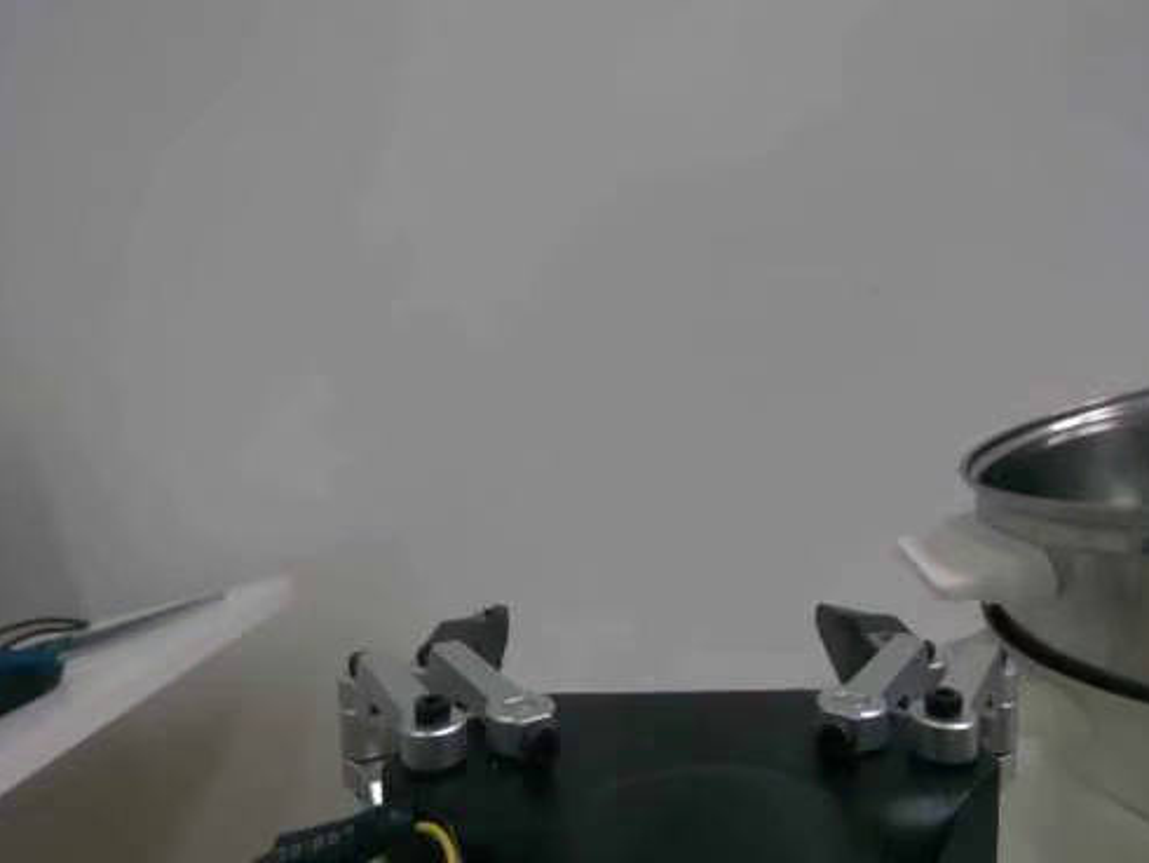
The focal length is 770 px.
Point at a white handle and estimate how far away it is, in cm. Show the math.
Position in the image: (974, 563)
Endpoints: (903, 551), (1052, 565)
Apparent span = sqrt((1052 - 903)**2 + (565 - 551)**2) = 150 px
True span ~ 6.6 cm
Distance from the camera = focal length * true span / apparent span = 770 * 6.6 / 150 = 33.9 cm
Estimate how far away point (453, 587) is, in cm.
67.8
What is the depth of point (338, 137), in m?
0.648
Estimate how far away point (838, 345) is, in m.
0.625
